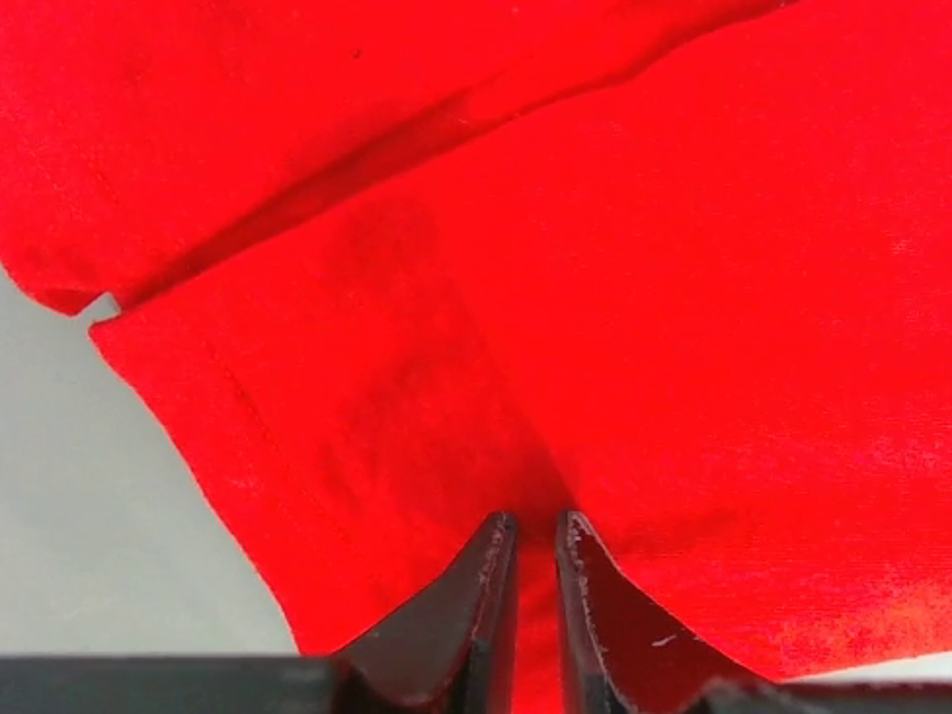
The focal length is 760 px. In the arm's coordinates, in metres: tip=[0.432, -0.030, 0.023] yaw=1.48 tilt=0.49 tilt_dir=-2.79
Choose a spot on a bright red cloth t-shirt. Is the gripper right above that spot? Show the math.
Bright red cloth t-shirt: pixel (832, 317)
Going straight down, the gripper lands at: (534, 531)
Offset right in the picture ≈ 0.049 m
Offset up in the picture ≈ 0.046 m
Picture right, in the arm's axes = (cos(yaw), sin(yaw)) = (cos(1.48), sin(1.48)) = (0.091, 0.996)
Picture up, in the arm's axes = (-sin(yaw), cos(yaw)) = (-0.996, 0.091)
Move = offset right × picture right + offset up × picture up = 0.049 × (0.091, 0.996) + 0.046 × (-0.996, 0.091) = (-0.041, 0.053) m
Goal = tip + move = (0.432, -0.030) + (-0.041, 0.053) = (0.391, 0.023) m
Distance to move = √((-0.041)² + 0.053²) = 0.067 m
Lined up (within 0.02 m)? 0.067 ≥ 0.02, so no
